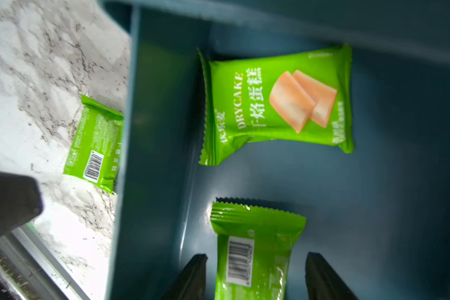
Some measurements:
1. The face-up green packet at <278, 100>, left or right of the fingertips, and how much in cm? Format: JSON Use signs: + is right.
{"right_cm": 1.2}
2. If the hand keeps moving straight where it points, how far until the fingertips are level with the face-up green packet at <278, 100> in cm? Format: JSON
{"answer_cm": 3.2}
3. Given the gripper's current pointing direction, how far ahead of the fingertips is the barcode-up green packet at <252, 263> in cm? Format: JSON
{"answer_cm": 0.8}
